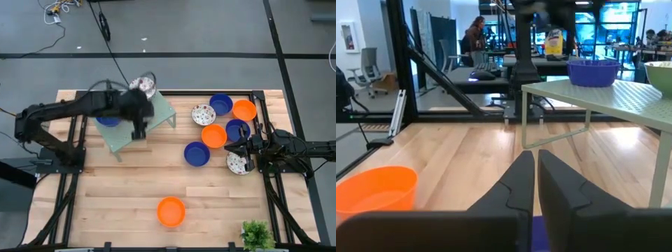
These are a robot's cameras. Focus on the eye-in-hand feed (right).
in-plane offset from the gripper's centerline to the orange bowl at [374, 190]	242 millimetres left / 196 millimetres down
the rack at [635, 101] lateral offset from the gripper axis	184 millimetres right
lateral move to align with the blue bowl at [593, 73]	155 millimetres right
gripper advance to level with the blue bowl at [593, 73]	415 millimetres
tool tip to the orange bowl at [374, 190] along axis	237 millimetres
